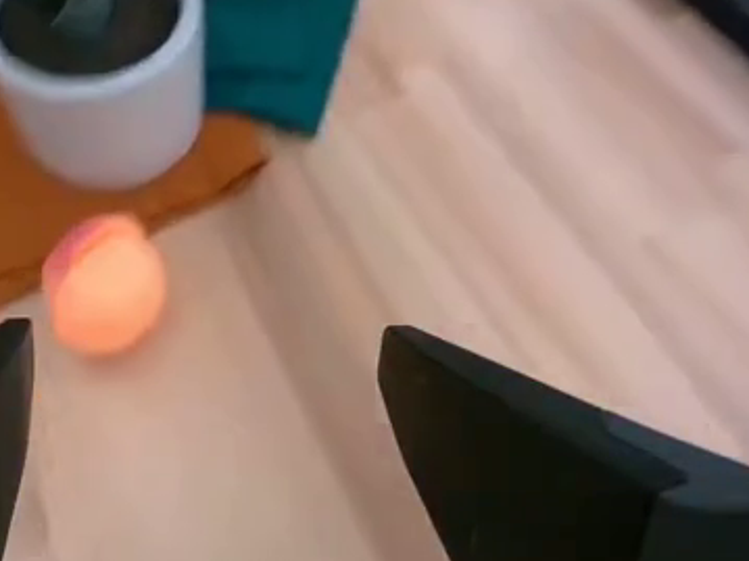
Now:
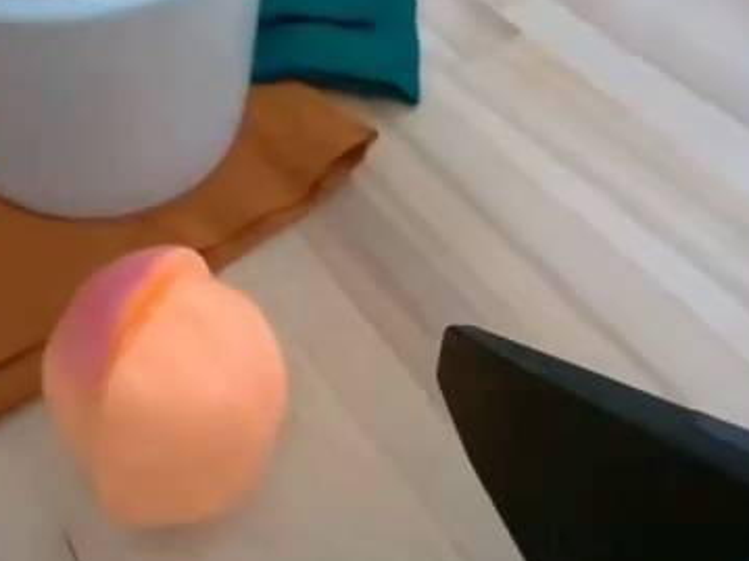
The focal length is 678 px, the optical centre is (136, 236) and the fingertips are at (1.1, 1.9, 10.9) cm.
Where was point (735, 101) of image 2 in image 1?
[528, 158]
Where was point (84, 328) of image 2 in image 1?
[62, 254]
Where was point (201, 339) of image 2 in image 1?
[114, 266]
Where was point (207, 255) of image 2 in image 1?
[151, 219]
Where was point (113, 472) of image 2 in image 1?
[63, 324]
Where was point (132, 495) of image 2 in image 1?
[71, 335]
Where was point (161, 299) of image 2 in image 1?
[100, 245]
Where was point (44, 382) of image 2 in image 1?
[42, 281]
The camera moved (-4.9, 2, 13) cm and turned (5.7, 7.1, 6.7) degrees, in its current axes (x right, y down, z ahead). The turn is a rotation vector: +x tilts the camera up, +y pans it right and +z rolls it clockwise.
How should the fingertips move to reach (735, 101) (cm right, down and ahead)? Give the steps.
In image 1: (528, 158)
Lens distortion: small
Without the rotation = (528, 158) rotated by (-5.7, -7.1, -6.7) degrees = (413, 191)
Parallax in x = 413 - 735 = -322 px
Pixels from centre = 413 - 136 = 277 px
Depth = (focal length · move right - pixels from centre · move ahead) / parallax = (678 · (-4.9) - 277 · 13) / (-322) = (-3322.2 - 3601) / (-322) = -6923.2 / (-322) = 21.5 cm
Right of the camera ≈ 19.3 cm
Down from the camera ≈ -4.4 cm
From the fingertips = (right, down, depth) - fingertips = (19.3, -4.4, 21.5) - (1.1, 1.9, 10.9) = (18.2, -6.3, 10.6) cm
Would the fingertips close on that exact spot? no
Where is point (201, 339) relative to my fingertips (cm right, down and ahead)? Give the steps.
In image 1: (114, 266)
Lens distortion: small
Without the rotation = (114, 266) rotated by (-5.7, -7.1, -6.7) degrees = (36, 342)
Parallax in x = 36 - 201 = -165 px
Pixels from centre = 36 - 136 = -100 px
Depth = (focal length · move right - pixels from centre · move ahead) / parallax = (678 · (-4.9) - (-100) · 13) / (-165) = (-3322.2 - (-1300)) / (-165) = -2022.2 / (-165) = 12.3 cm
Right of the camera = (x - centre x) · depth / focal length = (201 - 136) · 12.3 / 678 = 1.2 cm
Down from the camera = (y - centre y) · depth / focal length = (339 - 236) · 12.3 / 678 = 1.9 cm
From the fingertips = (right, down, depth) - fingertips = (1.2, 1.9, 12.3) - (1.1, 1.9, 10.9) = (0.1, 0.0, 1.4) cm
Would the fingertips close on that exact spot? maybe
